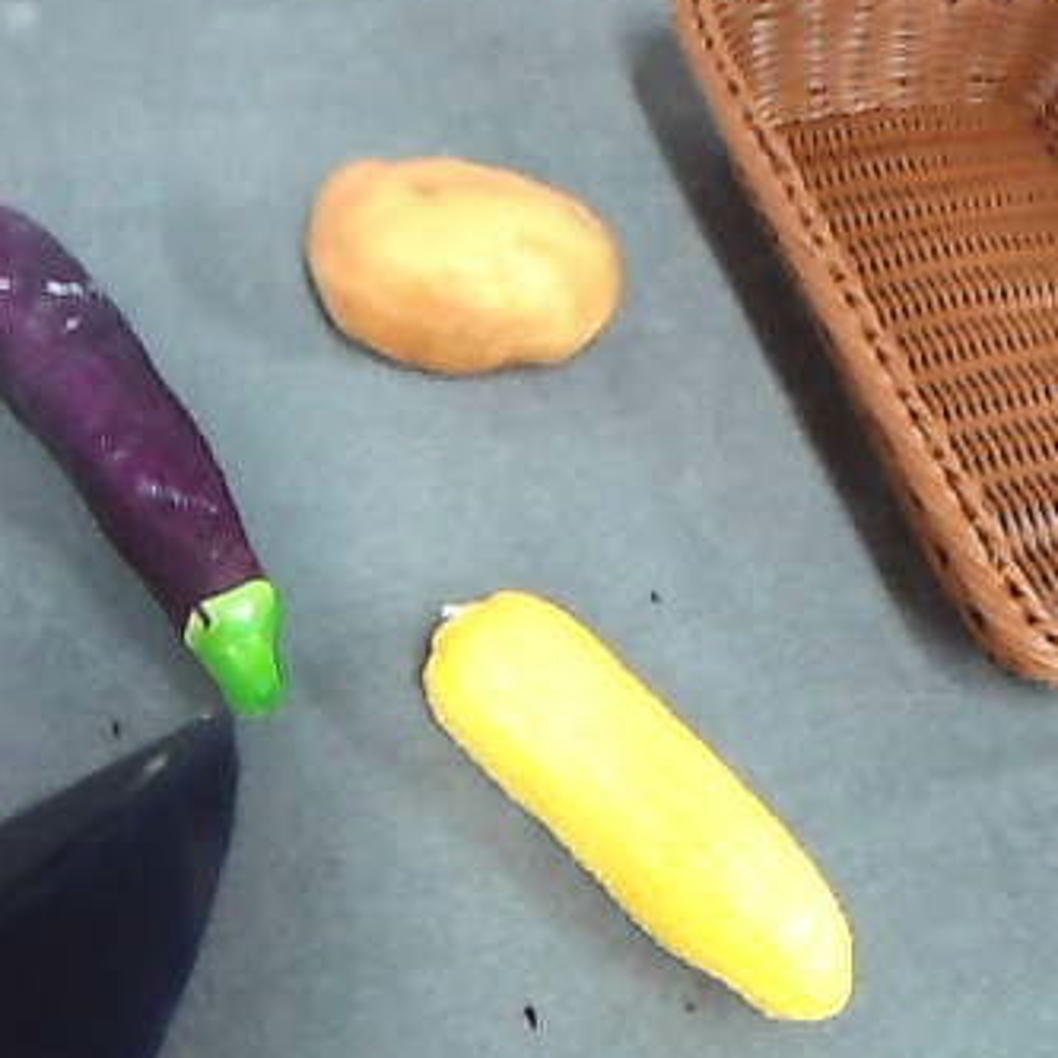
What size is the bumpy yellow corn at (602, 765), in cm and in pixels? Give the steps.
Real size: about 13.5 cm
Edges: (450, 613), (843, 1007)
Apparent size = sqrt((843 - 450)^2 + (1007 - 613)^2) = 556 px
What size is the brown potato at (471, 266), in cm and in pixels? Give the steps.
Real size: about 9.0 cm
Edges: (309, 266), (617, 266)
Apparent size = 617 - 309 = 308 px
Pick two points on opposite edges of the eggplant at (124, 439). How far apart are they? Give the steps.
Real size: about 3.3 cm
Edges: (72, 481), (177, 399)
Apparent size = sqrt((177 - 72)^2 + (481 - 399)^2) = 133 px
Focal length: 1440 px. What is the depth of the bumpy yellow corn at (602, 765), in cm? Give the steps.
Depth = focal length * real size / apparent size = 1440 * 13.5 / 556 = 35.0 cm
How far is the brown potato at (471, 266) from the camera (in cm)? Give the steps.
Depth = focal length * real size / apparent size = 1440 * 9.0 / 308 = 42.1 cm
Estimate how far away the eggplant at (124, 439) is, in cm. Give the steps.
Depth = focal length * real size / apparent size = 1440 * 3.3 / 133 = 35.7 cm
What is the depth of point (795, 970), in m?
0.34
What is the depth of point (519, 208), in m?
0.42
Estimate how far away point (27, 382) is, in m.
0.37
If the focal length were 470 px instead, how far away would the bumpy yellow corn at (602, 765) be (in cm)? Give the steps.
Depth = focal length * real size / apparent size = 470 * 13.5 / 556 = 11.4 cm
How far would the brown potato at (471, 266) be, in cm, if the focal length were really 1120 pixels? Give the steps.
Depth = focal length * real size / apparent size = 1120 * 9.0 / 308 = 32.7 cm
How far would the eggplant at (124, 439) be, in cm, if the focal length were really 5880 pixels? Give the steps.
Depth = focal length * real size / apparent size = 5880 * 3.3 / 133 = 145.9 cm
